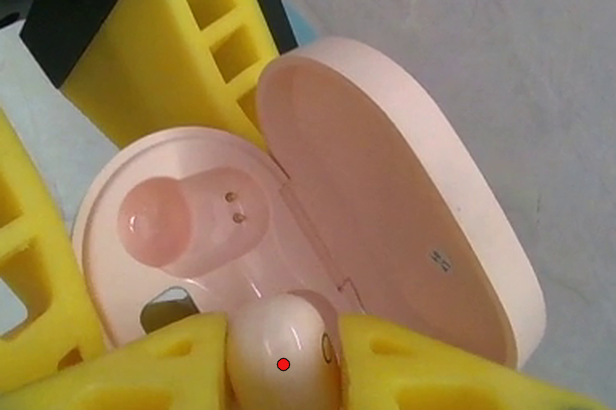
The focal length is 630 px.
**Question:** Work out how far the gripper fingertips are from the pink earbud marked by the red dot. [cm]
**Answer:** 1.1 cm

